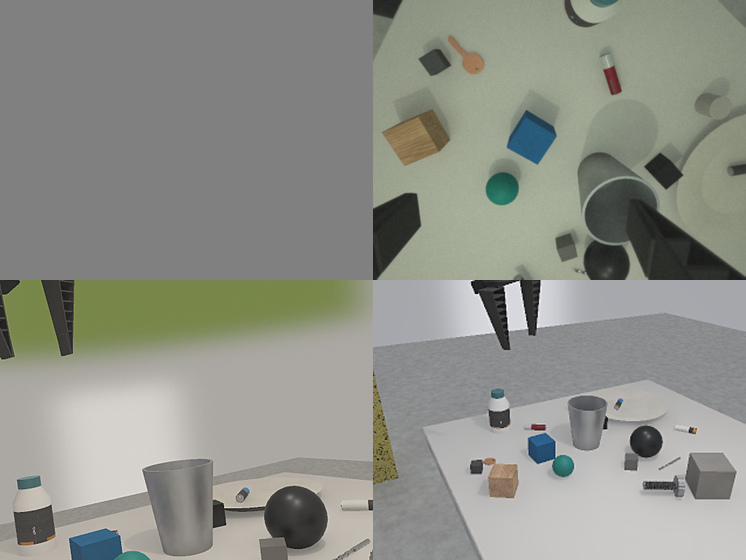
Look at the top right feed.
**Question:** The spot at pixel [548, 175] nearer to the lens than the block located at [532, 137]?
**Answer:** No

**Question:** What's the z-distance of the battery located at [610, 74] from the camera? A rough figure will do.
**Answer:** I'd estimate 0.32 meters.

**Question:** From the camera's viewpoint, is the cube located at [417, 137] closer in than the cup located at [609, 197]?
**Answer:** Yes

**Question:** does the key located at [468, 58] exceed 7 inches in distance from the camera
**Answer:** Yes

